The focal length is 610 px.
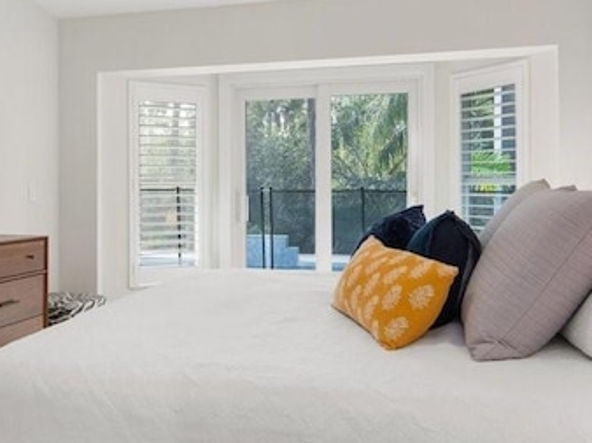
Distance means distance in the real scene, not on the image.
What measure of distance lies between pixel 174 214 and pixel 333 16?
206 centimetres

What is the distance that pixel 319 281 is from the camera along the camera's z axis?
270 cm

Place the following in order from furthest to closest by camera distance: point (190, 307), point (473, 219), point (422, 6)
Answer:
point (473, 219) > point (422, 6) > point (190, 307)

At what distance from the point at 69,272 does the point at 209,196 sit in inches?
52.8

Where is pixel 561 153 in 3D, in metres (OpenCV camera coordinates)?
(1.65, -0.43, 3.93)

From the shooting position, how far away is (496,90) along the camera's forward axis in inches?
183

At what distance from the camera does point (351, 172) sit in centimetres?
521

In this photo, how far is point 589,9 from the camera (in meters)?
3.83

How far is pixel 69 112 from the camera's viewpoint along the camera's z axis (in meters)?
4.60

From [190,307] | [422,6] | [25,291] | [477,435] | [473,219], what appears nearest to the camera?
[477,435]

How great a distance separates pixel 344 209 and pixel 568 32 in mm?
2140

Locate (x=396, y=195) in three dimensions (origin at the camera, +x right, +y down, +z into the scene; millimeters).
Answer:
(828, -219, 5150)

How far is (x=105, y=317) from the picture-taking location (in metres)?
1.85

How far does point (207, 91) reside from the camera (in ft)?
17.1

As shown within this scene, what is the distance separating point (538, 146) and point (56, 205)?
3.56 m

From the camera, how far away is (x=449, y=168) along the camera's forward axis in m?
5.00

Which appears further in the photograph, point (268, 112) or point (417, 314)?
point (268, 112)

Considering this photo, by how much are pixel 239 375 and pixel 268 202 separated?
13.3 ft

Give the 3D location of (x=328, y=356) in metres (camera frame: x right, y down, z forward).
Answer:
(0.07, 0.32, 1.47)

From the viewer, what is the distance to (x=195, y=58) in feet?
14.4

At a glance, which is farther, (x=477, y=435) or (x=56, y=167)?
(x=56, y=167)

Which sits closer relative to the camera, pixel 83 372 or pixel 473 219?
pixel 83 372

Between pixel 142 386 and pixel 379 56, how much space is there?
329 cm
